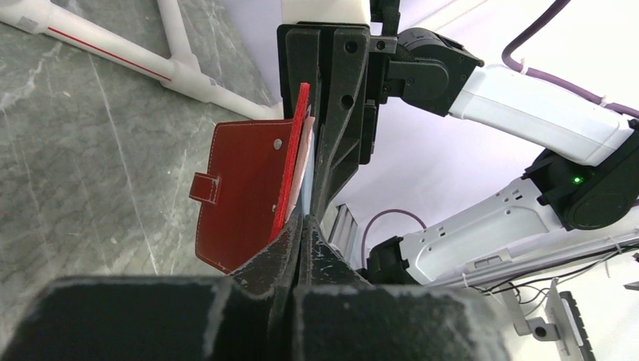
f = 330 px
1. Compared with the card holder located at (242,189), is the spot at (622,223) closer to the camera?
No.
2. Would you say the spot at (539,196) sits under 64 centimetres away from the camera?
Yes.
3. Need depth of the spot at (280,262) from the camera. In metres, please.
Roughly 0.089 metres.
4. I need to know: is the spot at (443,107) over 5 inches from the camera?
Yes.
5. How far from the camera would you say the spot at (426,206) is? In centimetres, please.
Roughly 75.8 centimetres.
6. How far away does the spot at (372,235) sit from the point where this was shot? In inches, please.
Roughly 32.4 inches.
